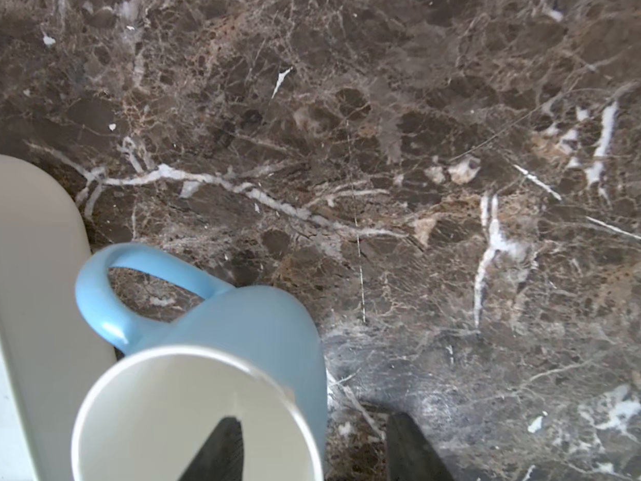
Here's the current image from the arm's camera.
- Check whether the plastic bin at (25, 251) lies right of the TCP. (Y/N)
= N
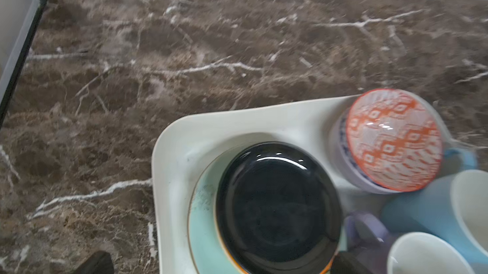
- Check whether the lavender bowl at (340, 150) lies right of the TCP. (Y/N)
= Y
